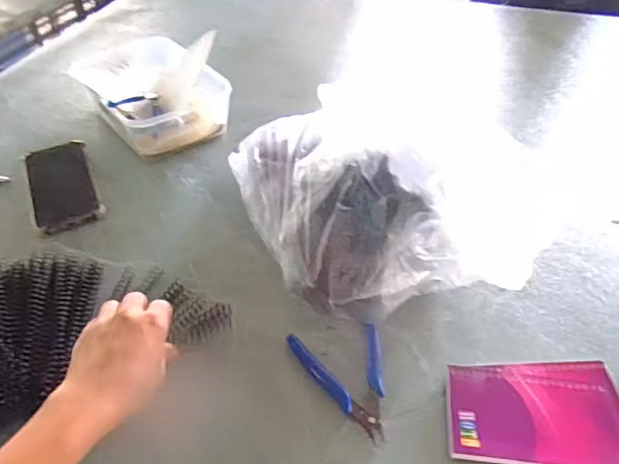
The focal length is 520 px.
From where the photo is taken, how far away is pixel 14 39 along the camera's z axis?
4.941 ft

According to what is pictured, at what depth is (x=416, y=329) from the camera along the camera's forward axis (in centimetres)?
50.2

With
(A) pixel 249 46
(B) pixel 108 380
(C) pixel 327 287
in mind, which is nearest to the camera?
(B) pixel 108 380

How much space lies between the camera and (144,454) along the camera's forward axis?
0.42 metres

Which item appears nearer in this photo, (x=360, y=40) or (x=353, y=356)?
(x=353, y=356)

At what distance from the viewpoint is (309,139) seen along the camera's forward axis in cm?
59.4

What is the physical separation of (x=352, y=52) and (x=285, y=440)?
767 mm

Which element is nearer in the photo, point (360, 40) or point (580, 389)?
point (580, 389)

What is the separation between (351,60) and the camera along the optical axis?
94.9cm

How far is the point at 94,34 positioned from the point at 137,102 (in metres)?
0.49

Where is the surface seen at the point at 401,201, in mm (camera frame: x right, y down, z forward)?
(90, -30, 515)

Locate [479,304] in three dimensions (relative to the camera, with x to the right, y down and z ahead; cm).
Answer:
(16.9, 7.2, 52.3)

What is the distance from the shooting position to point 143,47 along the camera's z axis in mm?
842

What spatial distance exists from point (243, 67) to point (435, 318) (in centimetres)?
59.8

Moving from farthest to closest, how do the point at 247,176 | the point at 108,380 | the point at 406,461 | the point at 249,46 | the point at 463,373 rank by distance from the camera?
1. the point at 249,46
2. the point at 247,176
3. the point at 463,373
4. the point at 406,461
5. the point at 108,380

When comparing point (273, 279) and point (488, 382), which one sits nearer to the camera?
point (488, 382)

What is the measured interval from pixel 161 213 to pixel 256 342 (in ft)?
0.76

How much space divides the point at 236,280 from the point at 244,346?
84 millimetres

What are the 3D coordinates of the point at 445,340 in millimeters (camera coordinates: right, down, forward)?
(128, 102, 494)

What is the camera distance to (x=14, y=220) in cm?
61.3

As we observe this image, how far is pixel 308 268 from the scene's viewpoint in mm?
512

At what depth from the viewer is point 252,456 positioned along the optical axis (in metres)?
0.42

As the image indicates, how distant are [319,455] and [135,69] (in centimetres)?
68.7
